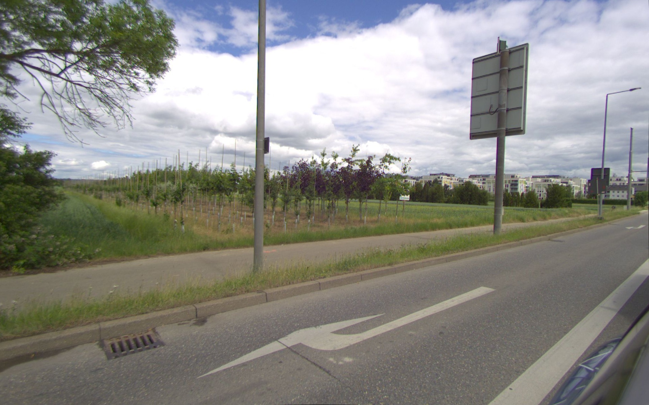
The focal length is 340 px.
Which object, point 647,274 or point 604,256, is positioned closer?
point 647,274

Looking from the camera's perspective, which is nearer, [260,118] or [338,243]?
[260,118]

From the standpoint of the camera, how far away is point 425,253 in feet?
26.9

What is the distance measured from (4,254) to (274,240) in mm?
8099

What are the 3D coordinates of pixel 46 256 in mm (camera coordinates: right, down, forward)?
(-6929, 1403, 8494)

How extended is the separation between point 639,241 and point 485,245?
750cm

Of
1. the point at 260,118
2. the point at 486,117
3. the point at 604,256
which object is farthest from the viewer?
the point at 486,117

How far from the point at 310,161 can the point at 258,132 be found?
27422 mm

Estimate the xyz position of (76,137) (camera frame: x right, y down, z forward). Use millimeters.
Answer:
(-6621, -1614, 9120)

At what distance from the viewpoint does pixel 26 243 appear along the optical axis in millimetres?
7880

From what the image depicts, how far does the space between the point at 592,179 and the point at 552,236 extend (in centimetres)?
1449

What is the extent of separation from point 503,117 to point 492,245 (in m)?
6.33

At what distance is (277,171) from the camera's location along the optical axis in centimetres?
2762

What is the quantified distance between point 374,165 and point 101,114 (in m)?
17.6

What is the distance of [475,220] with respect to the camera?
26297 mm

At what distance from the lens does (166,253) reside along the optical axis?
1066 centimetres

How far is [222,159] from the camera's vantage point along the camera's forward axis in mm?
17925

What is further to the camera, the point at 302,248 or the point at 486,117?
the point at 486,117

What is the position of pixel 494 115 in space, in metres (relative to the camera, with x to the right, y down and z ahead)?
(7.34, -3.37, 14.18)

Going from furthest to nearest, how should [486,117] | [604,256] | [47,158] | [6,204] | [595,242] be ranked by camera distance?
[486,117], [595,242], [604,256], [47,158], [6,204]

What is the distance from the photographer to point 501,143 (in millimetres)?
13617

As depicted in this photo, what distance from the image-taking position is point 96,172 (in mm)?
42486

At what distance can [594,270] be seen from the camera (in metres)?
7.24
